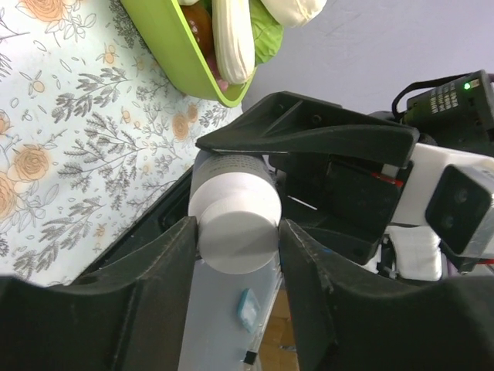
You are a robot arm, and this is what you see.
how far sideways is the white pill bottle from the tool tip It's 0.1 cm to the left.
My fingers vs the green dish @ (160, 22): how far apart, left to right? 8.4 cm to the left, approximately.
Estimate how much forward motion is left before the fingertips draw level with the green dish. 25.0 cm.
